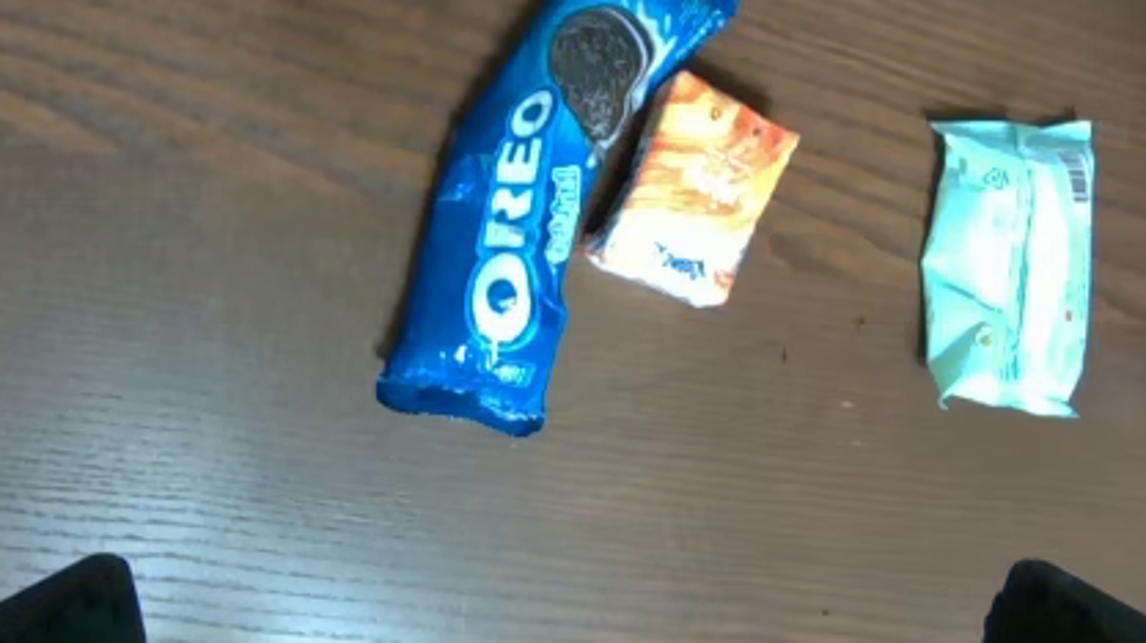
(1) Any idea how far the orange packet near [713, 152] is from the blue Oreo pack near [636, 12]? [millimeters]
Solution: Approx. 55 mm.
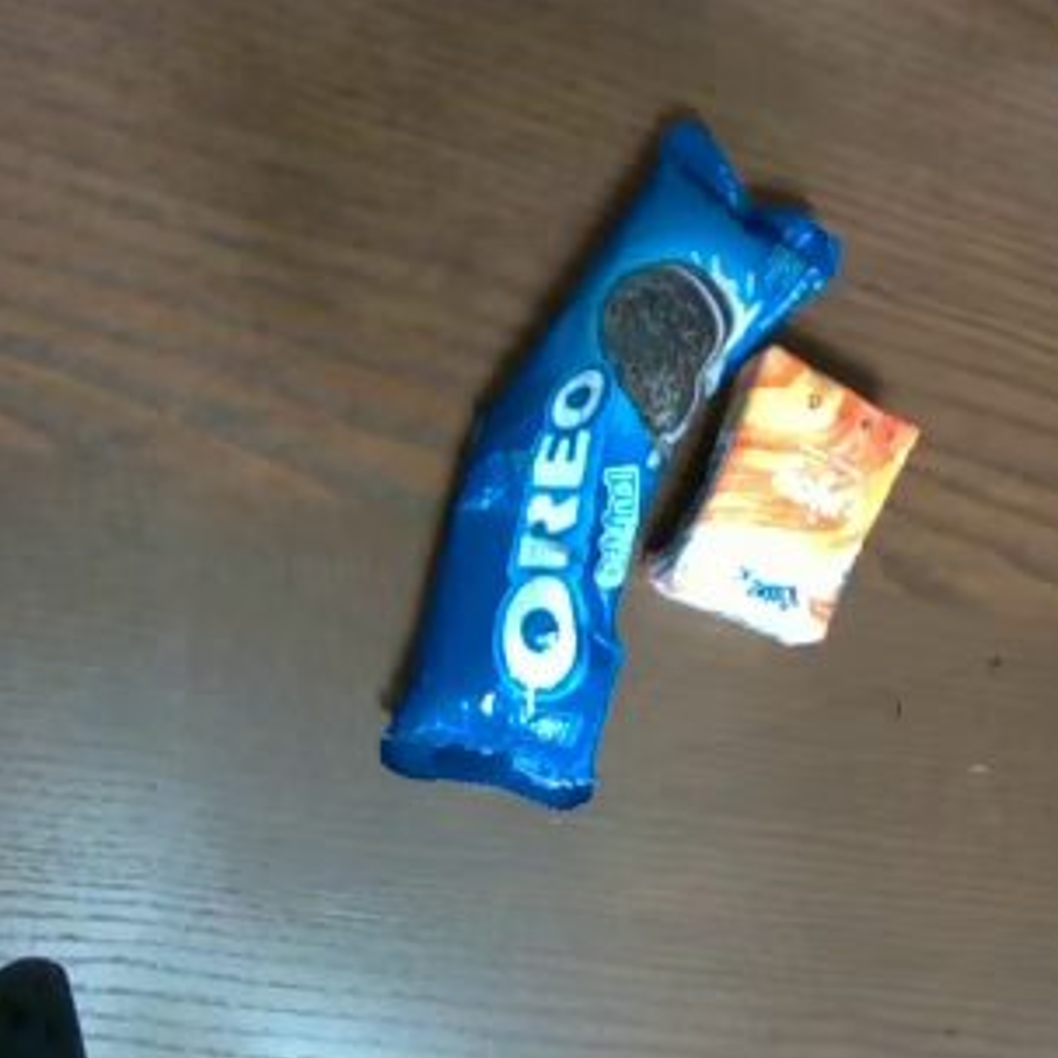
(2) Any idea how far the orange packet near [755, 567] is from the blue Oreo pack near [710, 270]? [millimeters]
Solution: Approx. 81 mm.
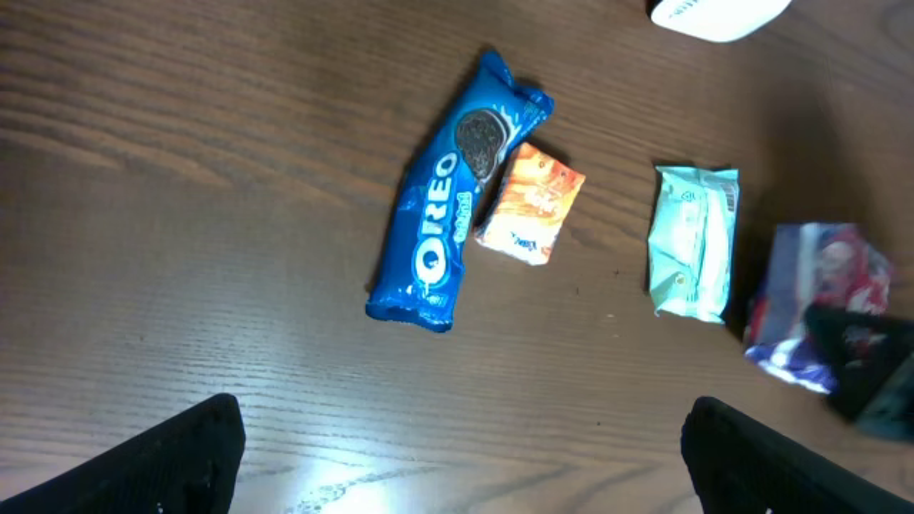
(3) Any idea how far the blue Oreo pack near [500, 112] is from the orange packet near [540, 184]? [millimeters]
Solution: Approx. 55 mm.
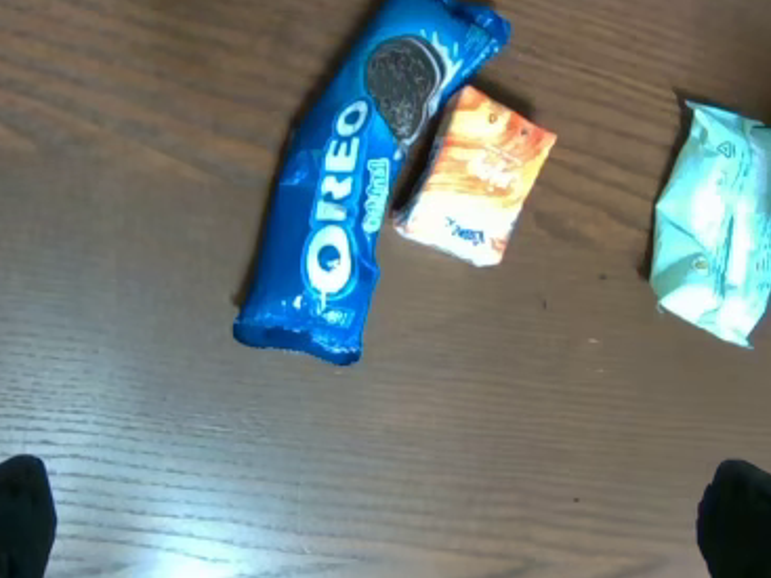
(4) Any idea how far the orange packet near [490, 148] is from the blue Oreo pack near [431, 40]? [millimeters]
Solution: Approx. 55 mm.
